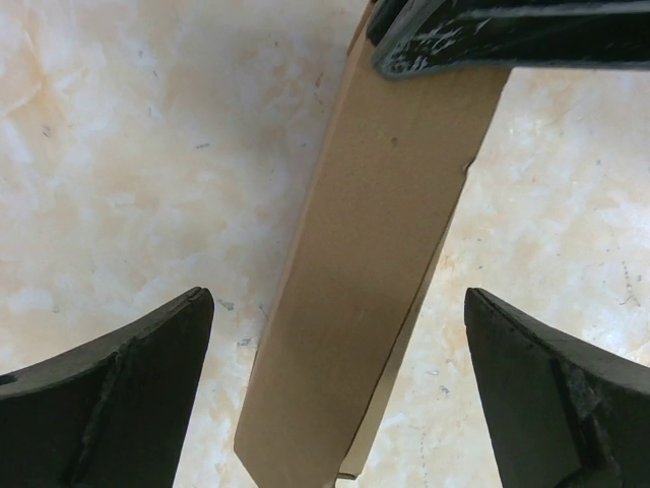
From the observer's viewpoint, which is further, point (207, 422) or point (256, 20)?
point (207, 422)

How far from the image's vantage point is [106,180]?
0.801 ft

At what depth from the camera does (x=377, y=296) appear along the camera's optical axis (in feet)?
0.46

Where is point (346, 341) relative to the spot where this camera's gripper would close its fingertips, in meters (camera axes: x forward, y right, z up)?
(-0.004, 0.003, -0.013)

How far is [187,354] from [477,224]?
0.19 m

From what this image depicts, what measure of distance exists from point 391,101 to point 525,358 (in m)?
0.09

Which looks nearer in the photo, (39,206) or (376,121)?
(376,121)

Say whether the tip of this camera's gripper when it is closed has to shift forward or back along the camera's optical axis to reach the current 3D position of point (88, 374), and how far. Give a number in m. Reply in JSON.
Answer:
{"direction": "back", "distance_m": 0.069}

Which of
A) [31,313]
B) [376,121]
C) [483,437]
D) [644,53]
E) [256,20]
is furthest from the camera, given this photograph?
[483,437]

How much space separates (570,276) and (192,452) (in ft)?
0.85

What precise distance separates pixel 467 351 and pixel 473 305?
0.14m

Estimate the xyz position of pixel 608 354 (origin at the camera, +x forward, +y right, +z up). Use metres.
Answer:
(0.090, 0.060, -0.023)

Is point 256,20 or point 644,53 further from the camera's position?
point 256,20

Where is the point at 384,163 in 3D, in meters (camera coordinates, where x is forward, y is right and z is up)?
(0.141, 0.019, 0.026)

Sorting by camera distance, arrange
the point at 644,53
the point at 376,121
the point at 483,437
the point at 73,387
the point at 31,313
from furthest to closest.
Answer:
the point at 483,437
the point at 31,313
the point at 376,121
the point at 644,53
the point at 73,387

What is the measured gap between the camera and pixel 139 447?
0.10m

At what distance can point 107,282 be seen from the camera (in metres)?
0.26

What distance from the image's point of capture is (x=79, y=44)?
23.0 cm

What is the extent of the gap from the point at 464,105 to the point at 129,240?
0.20m

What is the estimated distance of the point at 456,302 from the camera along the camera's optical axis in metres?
0.26

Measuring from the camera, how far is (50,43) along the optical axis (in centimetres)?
23.0

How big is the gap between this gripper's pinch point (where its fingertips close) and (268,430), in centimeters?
5.5

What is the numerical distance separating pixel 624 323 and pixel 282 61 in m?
0.26

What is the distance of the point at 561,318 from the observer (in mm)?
267

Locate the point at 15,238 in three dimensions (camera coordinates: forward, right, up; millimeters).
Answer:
(249, -174, 3)

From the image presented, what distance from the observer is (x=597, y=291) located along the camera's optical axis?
10.40 inches

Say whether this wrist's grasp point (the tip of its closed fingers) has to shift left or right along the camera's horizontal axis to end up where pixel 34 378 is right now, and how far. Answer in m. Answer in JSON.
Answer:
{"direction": "left", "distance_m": 0.055}
